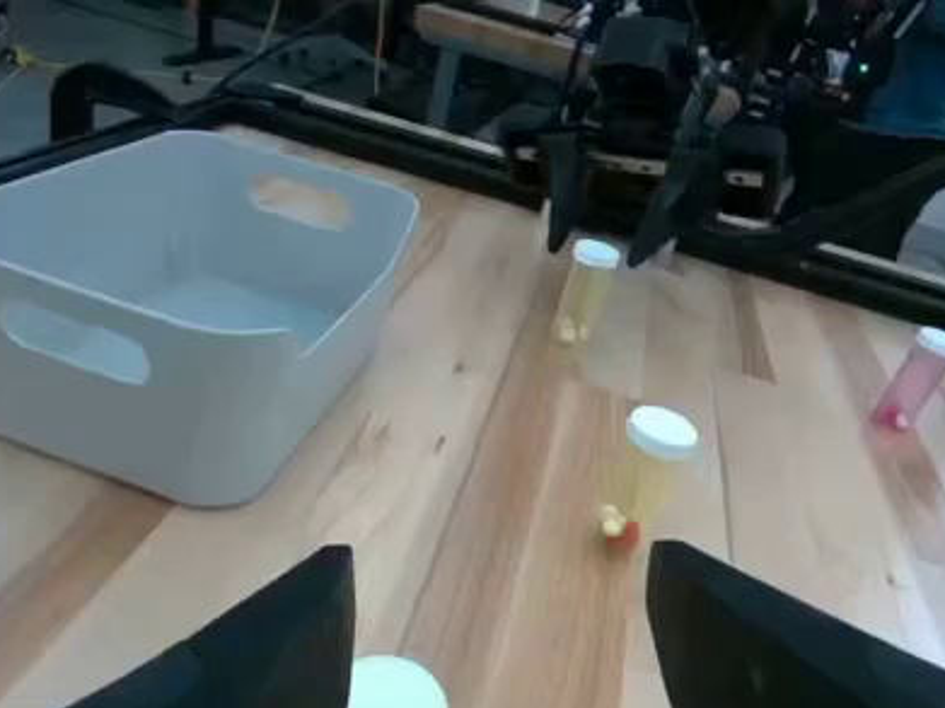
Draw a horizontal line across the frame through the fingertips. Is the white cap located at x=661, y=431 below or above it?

above

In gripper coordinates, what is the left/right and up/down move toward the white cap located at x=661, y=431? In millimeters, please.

78mm to the right, 46mm down

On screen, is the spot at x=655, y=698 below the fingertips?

yes

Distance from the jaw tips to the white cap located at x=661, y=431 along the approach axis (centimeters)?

19.9cm

